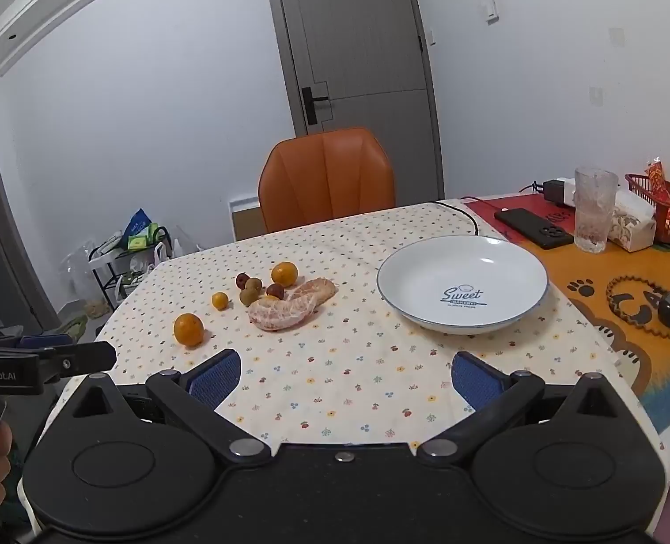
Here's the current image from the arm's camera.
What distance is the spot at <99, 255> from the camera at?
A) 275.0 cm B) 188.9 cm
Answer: B
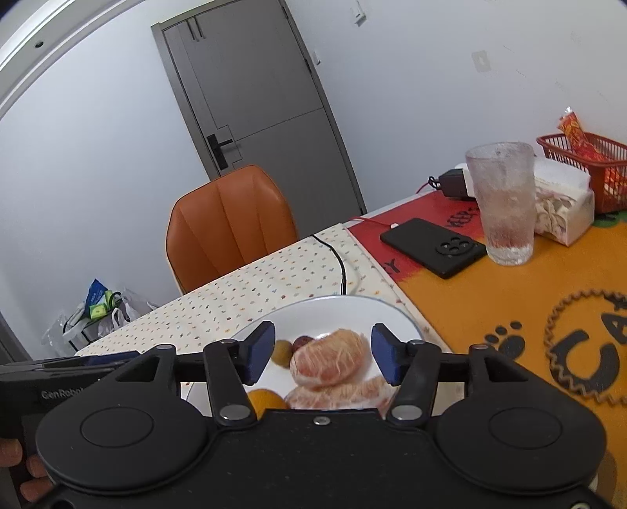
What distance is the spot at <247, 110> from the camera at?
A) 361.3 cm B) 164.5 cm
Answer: B
